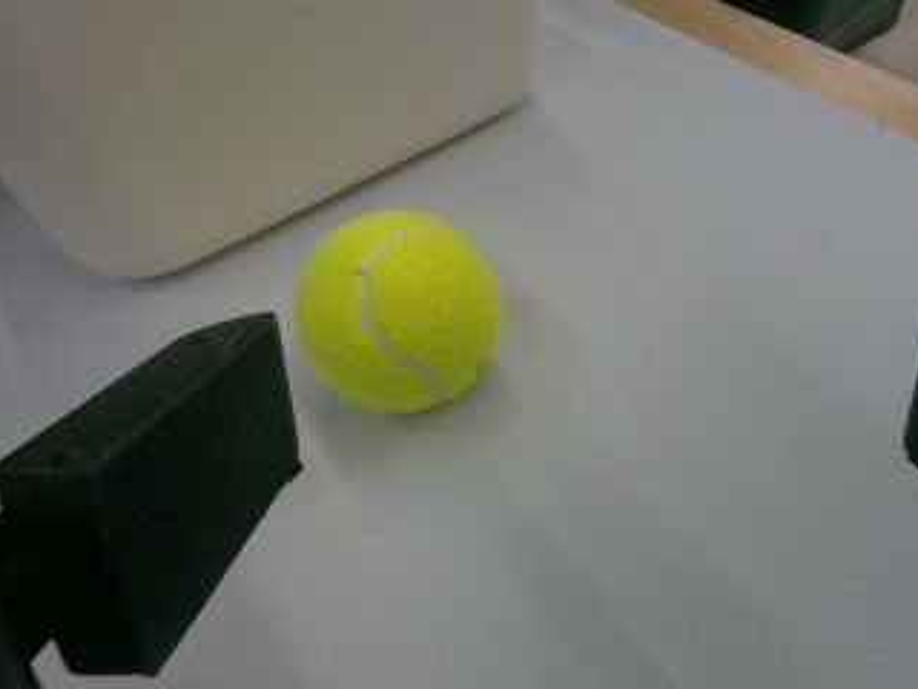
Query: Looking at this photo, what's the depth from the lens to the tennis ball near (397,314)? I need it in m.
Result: Its depth is about 0.181 m.
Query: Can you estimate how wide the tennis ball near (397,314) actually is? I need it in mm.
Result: Probably around 63 mm.
